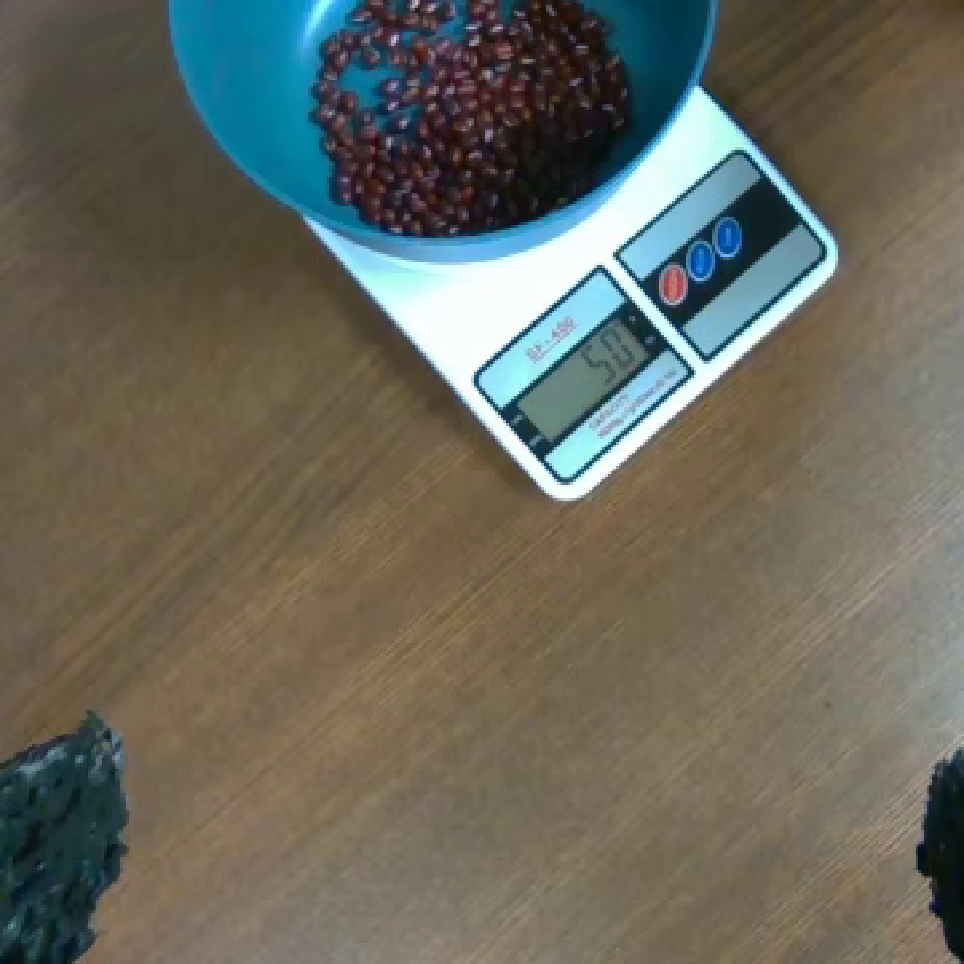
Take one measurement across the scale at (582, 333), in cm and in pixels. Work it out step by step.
Real span ≈ 15.3 cm
Edge pixels: (437, 368), (728, 114)
Span in the image = √((728 − 437)² + (368 − 114)²) = 386 px
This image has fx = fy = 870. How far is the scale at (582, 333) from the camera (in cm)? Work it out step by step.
Distance = focal length × real span / span in the image = 870 × 15.3 / 386 = 34.5 cm
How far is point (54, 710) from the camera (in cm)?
34.0
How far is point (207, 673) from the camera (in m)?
0.34
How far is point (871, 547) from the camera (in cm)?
34.5
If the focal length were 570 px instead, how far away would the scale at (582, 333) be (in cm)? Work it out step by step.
Distance = focal length × real span / span in the image = 570 × 15.3 / 386 = 22.6 cm
